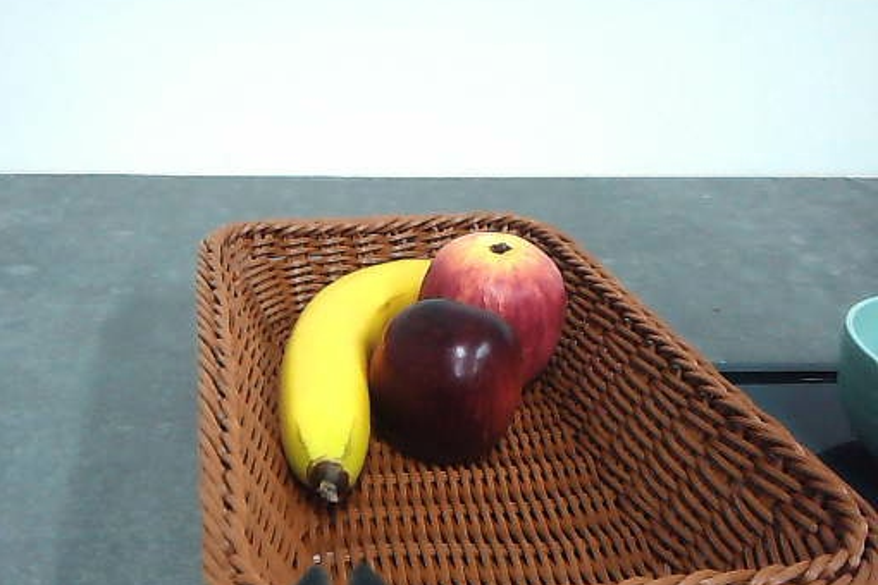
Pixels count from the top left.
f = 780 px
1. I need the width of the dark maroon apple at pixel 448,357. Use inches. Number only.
2.4
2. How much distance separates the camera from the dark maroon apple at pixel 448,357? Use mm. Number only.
301
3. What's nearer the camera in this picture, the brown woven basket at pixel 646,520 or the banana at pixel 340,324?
brown woven basket
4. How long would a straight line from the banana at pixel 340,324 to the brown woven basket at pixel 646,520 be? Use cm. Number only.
14.9
